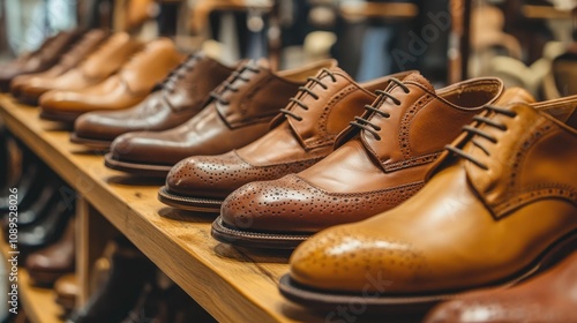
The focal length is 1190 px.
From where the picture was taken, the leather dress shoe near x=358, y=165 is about 93 cm away.
